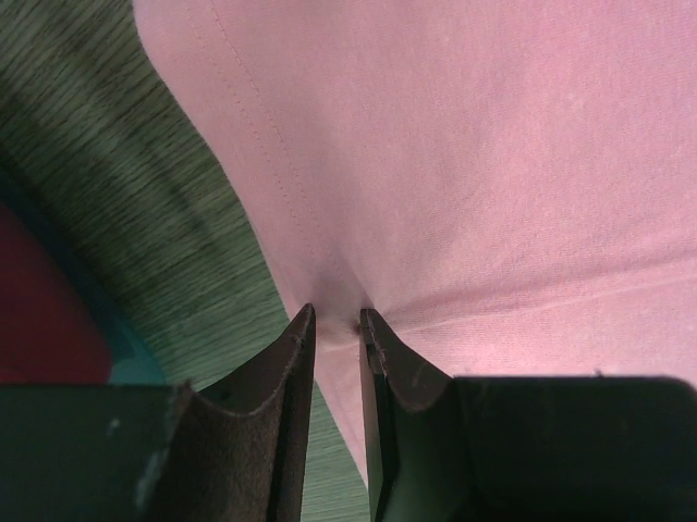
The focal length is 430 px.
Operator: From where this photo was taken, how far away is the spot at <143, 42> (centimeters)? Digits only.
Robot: 13.1
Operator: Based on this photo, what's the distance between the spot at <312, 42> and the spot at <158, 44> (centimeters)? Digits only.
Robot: 5.0
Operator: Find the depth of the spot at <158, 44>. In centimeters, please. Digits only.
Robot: 13.1
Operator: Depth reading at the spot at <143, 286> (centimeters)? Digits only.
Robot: 17.6
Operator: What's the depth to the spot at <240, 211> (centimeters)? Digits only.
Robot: 15.0
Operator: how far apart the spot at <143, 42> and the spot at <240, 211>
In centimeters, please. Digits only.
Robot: 5.9
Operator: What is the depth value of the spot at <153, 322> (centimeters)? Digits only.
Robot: 18.3
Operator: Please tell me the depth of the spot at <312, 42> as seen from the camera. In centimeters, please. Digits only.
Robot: 12.0
